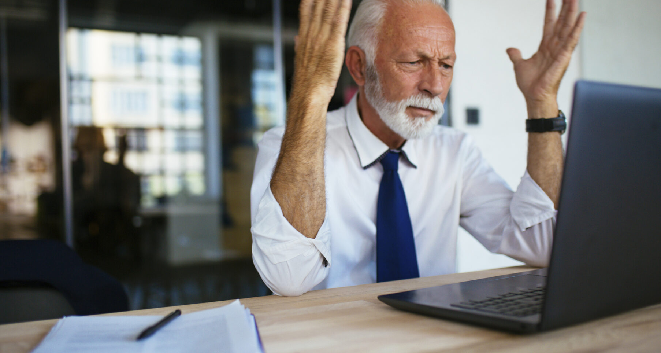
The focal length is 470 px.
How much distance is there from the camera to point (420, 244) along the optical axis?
1463mm

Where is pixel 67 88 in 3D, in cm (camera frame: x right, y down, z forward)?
(-207, -69, 375)

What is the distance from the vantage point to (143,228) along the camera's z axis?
14.6 ft

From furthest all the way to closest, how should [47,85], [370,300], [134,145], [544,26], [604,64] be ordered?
[134,145], [47,85], [604,64], [544,26], [370,300]

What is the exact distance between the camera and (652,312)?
0.67 meters

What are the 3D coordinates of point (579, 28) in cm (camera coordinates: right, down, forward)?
(69, -41, 131)

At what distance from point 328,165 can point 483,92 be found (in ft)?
6.39

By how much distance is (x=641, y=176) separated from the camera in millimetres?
548

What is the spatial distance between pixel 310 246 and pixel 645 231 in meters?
0.61

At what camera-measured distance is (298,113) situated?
106 cm

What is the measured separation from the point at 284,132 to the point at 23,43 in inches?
148

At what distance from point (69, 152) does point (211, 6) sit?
215 centimetres

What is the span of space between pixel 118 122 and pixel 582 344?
4565mm

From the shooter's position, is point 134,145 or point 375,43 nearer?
point 375,43

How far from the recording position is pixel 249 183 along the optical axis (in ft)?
15.6

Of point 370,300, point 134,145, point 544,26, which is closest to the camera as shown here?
point 370,300

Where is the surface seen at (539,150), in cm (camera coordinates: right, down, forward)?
(58, -7, 132)

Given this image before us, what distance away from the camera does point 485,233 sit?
148 centimetres

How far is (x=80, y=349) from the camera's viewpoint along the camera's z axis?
0.56m

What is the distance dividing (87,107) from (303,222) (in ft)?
12.4

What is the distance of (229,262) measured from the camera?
4.72 m

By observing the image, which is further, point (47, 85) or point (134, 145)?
point (134, 145)

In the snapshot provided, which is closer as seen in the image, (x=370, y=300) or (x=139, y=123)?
(x=370, y=300)
